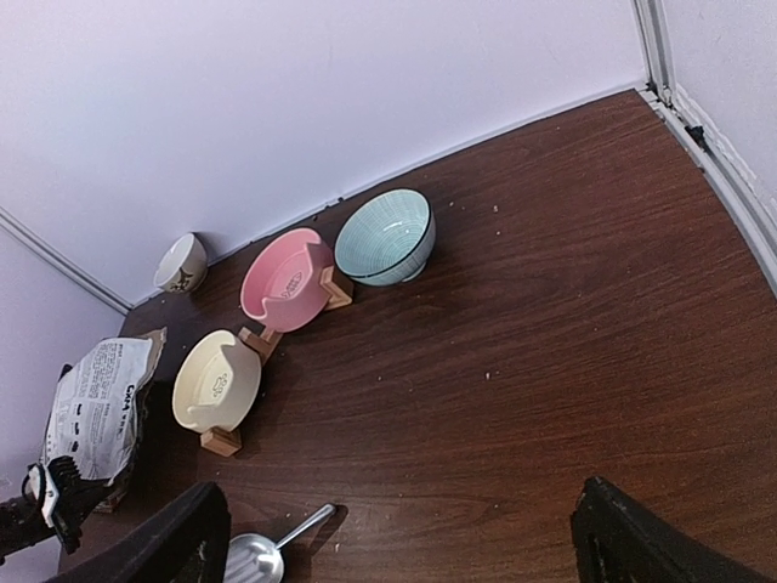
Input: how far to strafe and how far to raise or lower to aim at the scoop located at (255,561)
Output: Left 12.9 centimetres / down 26.3 centimetres
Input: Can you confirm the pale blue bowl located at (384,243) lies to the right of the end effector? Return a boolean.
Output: False
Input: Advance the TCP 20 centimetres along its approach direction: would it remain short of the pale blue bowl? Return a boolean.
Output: True
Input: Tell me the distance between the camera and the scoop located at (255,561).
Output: 30.4 centimetres
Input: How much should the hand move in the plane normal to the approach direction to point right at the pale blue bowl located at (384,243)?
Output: Left 1.4 centimetres / down 4.6 centimetres
